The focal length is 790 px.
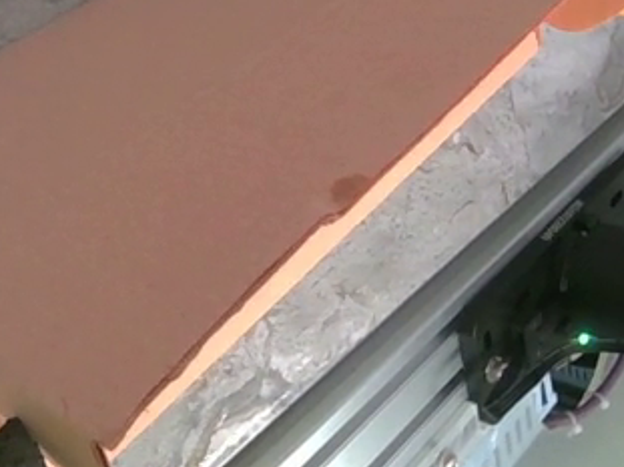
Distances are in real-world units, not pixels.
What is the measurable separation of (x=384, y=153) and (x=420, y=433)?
29.5 centimetres

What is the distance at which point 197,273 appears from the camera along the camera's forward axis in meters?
0.091

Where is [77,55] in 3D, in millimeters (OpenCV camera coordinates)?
(-52, -40, 175)

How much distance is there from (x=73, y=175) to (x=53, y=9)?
10.3cm

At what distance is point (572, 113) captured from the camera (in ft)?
1.394

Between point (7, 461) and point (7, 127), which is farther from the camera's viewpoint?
point (7, 127)

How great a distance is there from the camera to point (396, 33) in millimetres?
131

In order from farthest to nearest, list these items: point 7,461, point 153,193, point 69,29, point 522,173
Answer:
1. point 522,173
2. point 69,29
3. point 153,193
4. point 7,461

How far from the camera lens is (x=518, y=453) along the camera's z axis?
45.1cm

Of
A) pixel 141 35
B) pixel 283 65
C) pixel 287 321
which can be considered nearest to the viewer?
pixel 283 65

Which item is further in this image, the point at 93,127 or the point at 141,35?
the point at 141,35

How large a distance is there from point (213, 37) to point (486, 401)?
291 millimetres

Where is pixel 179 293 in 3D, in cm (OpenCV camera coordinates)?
(-1.5, 0.7, 8.9)

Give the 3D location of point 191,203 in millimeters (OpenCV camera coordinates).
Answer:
(-16, -4, 105)

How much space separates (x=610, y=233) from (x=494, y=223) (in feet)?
0.239

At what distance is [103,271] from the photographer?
9.7cm

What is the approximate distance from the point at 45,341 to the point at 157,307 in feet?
0.042

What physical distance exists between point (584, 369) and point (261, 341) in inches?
11.16

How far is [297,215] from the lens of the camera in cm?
9.5

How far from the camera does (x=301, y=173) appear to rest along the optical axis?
0.103m

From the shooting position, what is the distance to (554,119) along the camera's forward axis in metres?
0.413

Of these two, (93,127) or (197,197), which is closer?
(197,197)

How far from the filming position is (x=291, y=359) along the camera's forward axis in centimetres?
30.0
